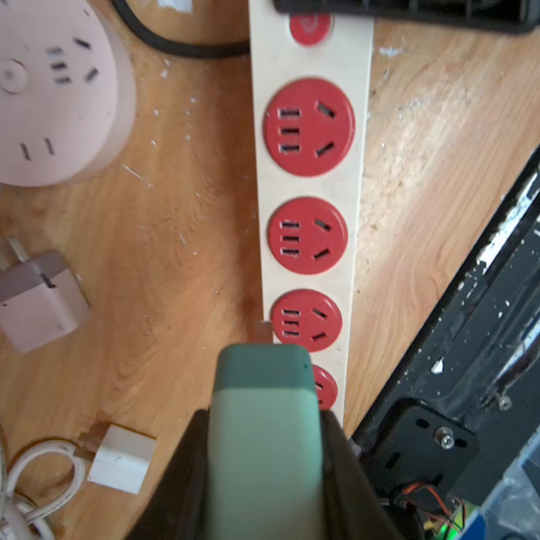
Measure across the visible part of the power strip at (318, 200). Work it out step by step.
Actual span ≈ 4.5 cm
Edge pixels: (258, 202), (360, 199)
Span in the image = √((360 - 258)² + (202 - 199)²) = 102 px
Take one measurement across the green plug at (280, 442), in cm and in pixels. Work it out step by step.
Actual span ≈ 2.6 cm
Edge pixels: (208, 442), (321, 442)
Span in the image = 321 - 208 = 113 px
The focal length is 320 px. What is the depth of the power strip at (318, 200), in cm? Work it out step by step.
Distance from the camera = focal length × actual span / span in the image = 320 × 4.5 / 102 = 14.1 cm
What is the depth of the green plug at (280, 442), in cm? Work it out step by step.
Distance from the camera = focal length × actual span / span in the image = 320 × 2.6 / 113 = 7.4 cm
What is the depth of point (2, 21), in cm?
15.2
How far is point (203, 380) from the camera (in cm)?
22.7
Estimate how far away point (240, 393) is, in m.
0.08
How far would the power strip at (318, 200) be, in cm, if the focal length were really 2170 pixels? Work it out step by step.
Distance from the camera = focal length × actual span / span in the image = 2170 × 4.5 / 102 = 95.7 cm
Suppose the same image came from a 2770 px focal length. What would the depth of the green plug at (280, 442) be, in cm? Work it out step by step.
Distance from the camera = focal length × actual span / span in the image = 2770 × 2.6 / 113 = 63.7 cm
